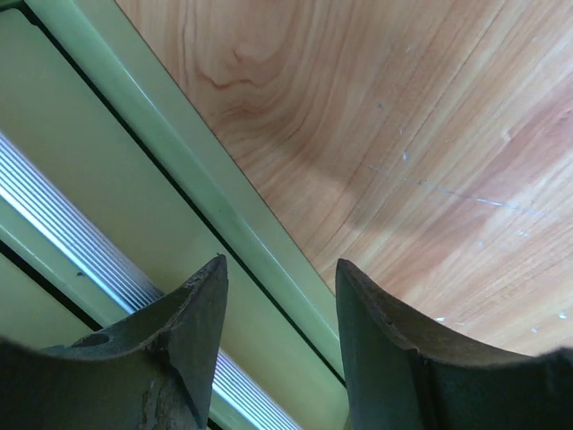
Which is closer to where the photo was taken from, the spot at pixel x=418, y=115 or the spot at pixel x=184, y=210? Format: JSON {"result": "spot at pixel x=418, y=115"}
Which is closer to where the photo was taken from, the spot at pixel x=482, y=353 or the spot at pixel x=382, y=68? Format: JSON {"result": "spot at pixel x=482, y=353"}
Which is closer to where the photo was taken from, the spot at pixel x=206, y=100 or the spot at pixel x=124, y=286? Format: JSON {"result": "spot at pixel x=124, y=286"}
